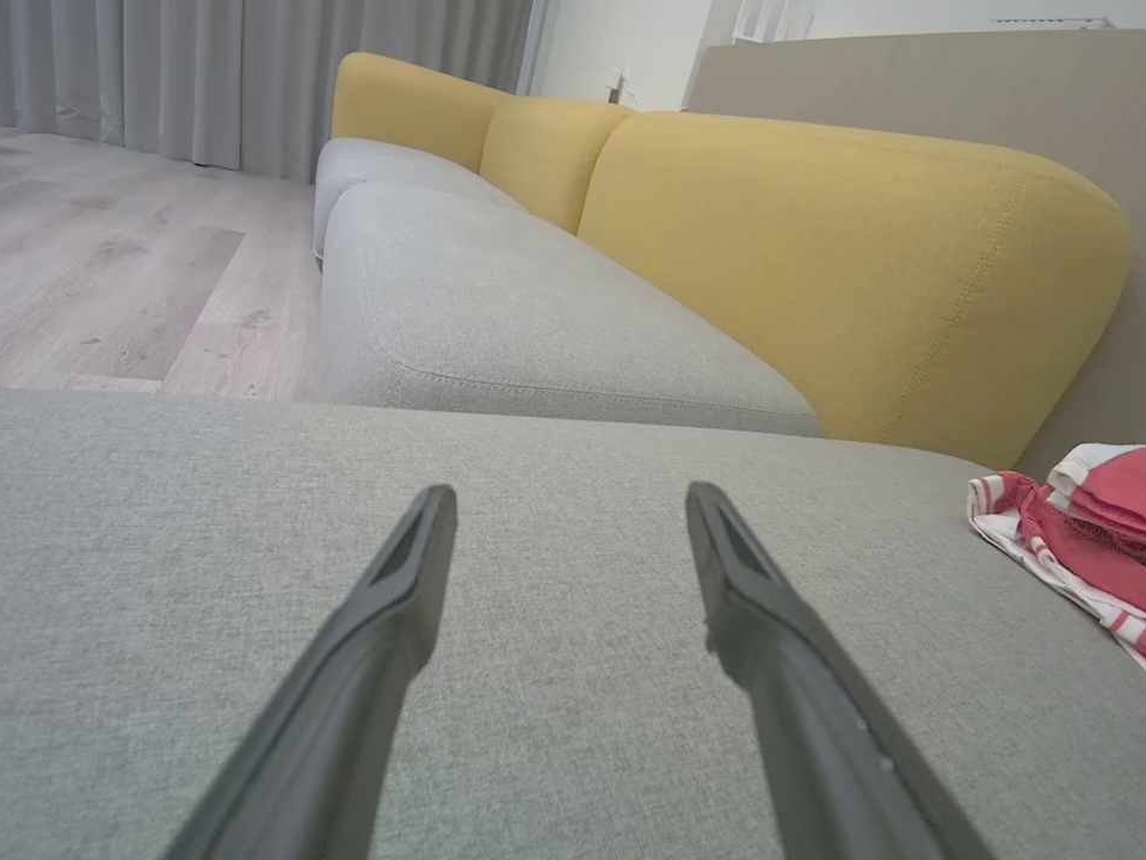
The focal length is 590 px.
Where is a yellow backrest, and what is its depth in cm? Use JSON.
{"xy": [904, 260], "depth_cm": 68.4}
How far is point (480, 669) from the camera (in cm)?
18.2
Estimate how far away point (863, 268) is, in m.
0.733
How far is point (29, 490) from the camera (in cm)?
20.5
